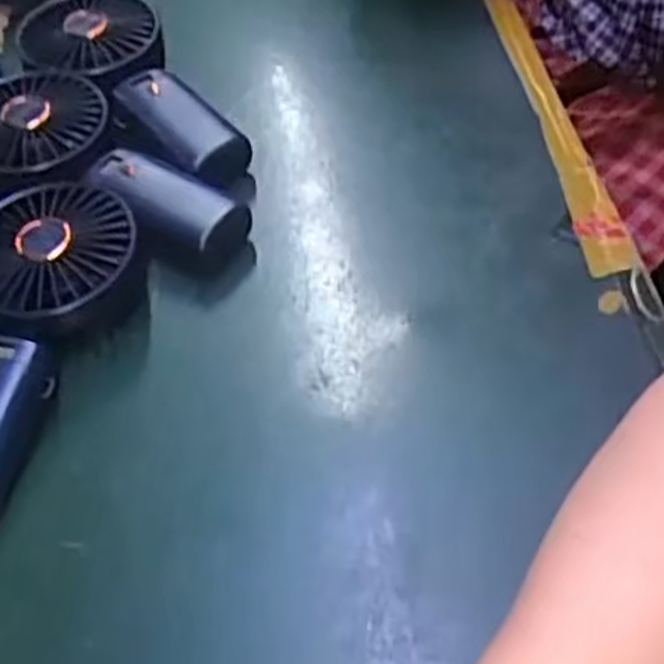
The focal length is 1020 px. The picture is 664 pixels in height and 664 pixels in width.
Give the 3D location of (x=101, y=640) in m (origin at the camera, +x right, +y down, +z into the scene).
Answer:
(-0.092, 0.123, 0.410)

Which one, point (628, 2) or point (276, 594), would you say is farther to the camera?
point (628, 2)

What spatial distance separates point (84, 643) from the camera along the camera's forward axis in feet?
1.343

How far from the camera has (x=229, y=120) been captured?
1.990 feet

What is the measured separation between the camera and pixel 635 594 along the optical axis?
32.2 centimetres

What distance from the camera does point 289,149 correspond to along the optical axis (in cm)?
61.6

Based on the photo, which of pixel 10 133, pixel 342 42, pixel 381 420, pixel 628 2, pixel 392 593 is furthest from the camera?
pixel 342 42

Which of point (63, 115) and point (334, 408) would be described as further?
point (63, 115)

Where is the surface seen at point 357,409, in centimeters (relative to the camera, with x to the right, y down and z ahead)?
(1.2, 3.6, 47.3)

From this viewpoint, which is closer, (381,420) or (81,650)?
(81,650)

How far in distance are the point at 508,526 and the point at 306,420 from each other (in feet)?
0.355

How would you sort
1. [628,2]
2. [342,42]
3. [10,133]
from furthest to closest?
[342,42] → [628,2] → [10,133]

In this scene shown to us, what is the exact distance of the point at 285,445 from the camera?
0.468m

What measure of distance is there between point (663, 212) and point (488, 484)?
397 millimetres

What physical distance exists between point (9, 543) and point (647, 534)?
0.876ft

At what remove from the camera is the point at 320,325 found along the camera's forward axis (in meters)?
0.517

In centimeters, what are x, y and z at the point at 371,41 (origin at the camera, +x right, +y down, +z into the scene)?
(2.8, -20.4, 71.1)

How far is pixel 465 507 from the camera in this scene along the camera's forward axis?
428 mm

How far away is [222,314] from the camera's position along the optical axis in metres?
0.525

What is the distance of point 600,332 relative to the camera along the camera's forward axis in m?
0.484

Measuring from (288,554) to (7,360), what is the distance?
15.7cm

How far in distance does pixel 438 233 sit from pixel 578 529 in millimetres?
234

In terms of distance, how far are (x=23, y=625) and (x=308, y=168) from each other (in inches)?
12.09
